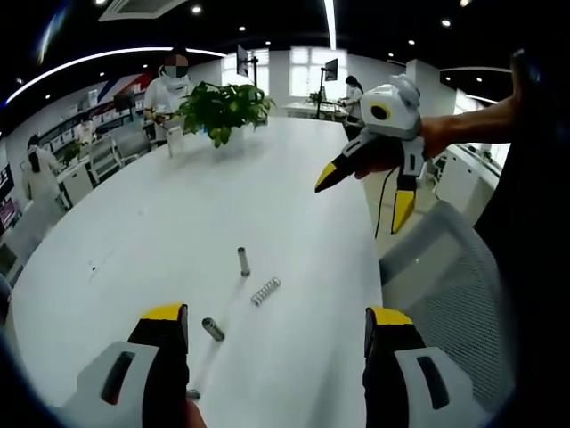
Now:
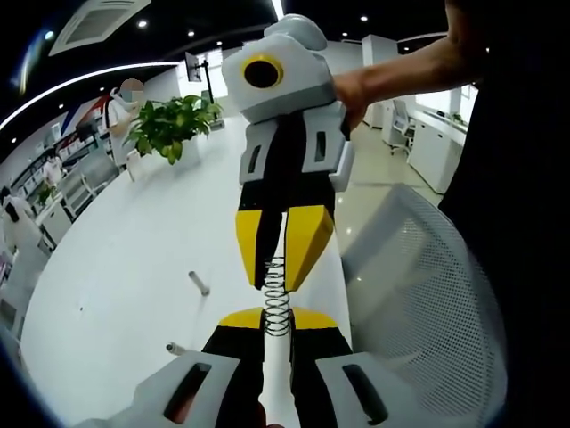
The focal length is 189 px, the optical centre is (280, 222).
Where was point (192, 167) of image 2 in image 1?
[235, 154]
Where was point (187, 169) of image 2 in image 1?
[229, 156]
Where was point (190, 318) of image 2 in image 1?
[225, 296]
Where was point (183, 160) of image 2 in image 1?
[227, 146]
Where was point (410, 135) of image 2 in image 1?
[440, 166]
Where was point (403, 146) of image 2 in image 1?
[432, 176]
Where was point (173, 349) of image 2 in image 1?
[210, 324]
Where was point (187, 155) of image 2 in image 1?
[233, 142]
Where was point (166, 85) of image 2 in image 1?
[209, 74]
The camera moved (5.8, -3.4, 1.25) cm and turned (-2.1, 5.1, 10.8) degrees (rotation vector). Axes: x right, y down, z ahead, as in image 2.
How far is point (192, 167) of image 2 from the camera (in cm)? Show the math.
In image 1: (235, 154)
Lens distortion: too large to triangulate
Depth by eye ≈ 70.3 cm
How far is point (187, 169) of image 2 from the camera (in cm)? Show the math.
In image 1: (229, 156)
Lens distortion: too large to triangulate
Depth by eye ≈ 69.1 cm
